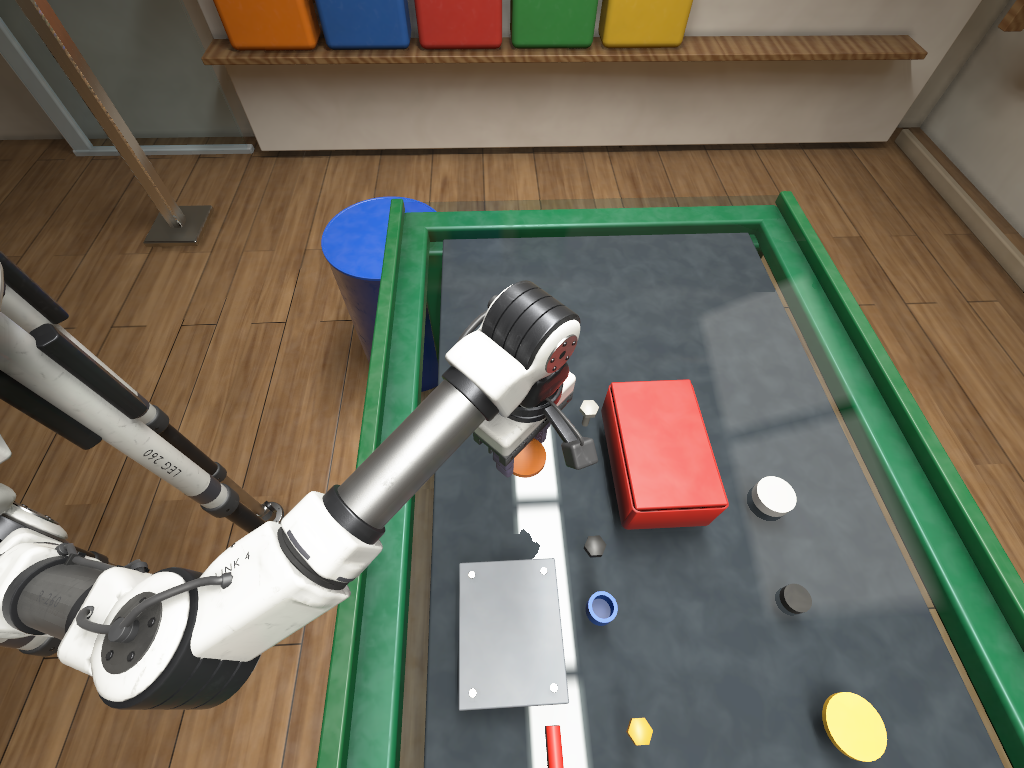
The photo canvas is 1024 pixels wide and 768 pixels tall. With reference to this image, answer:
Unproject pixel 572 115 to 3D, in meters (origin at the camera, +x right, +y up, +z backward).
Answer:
(0.313, 1.389, -2.559)

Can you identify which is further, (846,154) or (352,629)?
(846,154)

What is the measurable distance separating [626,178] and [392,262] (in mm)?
1973

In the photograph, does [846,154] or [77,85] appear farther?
[846,154]

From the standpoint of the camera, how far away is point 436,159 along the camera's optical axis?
2.71m

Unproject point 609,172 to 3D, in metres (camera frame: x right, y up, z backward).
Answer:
(0.525, 1.139, -2.664)

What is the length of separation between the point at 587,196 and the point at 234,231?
1.74 m

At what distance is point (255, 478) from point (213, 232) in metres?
1.36

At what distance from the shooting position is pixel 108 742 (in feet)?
4.15

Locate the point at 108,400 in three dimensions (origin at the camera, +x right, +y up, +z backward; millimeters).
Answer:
(-541, -22, -663)

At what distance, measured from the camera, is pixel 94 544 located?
153.7cm

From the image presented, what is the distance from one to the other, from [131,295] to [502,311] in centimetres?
239.0

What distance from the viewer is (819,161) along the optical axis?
275.3 cm

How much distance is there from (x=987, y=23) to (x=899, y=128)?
0.55 m

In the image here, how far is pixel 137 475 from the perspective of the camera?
1.67 meters

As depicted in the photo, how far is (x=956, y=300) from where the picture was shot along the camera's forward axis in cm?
217.6

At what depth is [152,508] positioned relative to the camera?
1603 mm

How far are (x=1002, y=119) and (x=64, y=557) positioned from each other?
3.84m

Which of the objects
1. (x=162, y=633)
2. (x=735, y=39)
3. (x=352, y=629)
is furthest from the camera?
(x=735, y=39)

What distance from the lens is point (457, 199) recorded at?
8.252 feet

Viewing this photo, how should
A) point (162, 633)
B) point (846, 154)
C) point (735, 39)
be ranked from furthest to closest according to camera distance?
point (846, 154) > point (735, 39) > point (162, 633)

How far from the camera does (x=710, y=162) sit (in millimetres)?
2731

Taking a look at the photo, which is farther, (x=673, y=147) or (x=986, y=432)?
(x=673, y=147)
